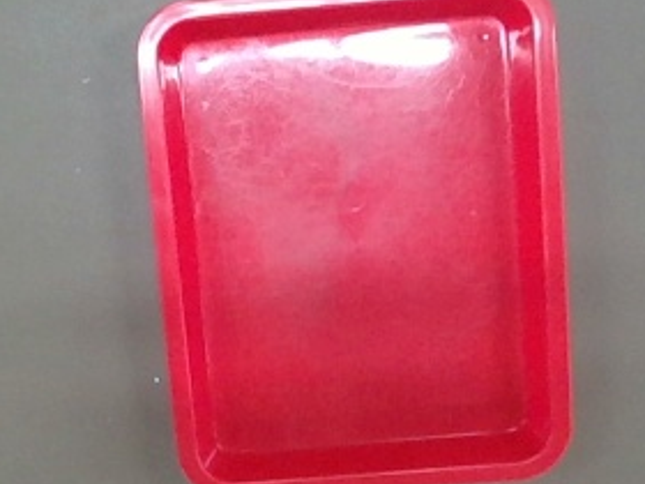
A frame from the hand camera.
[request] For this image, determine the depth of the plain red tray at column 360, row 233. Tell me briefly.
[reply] Around 61 centimeters.
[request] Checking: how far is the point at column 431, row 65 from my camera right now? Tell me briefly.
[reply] The point at column 431, row 65 sits about 60 centimeters away.
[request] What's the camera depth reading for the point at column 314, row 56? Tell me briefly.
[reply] Roughly 59 centimeters from the viewpoint.
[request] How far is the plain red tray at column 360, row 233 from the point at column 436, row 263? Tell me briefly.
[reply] It comes to 6 centimeters.
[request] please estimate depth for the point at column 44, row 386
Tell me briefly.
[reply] I'd estimate 62 centimeters.
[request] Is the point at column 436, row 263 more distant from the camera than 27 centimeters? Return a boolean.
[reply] true
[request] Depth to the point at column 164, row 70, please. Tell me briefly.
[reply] Its depth is about 57 centimeters.
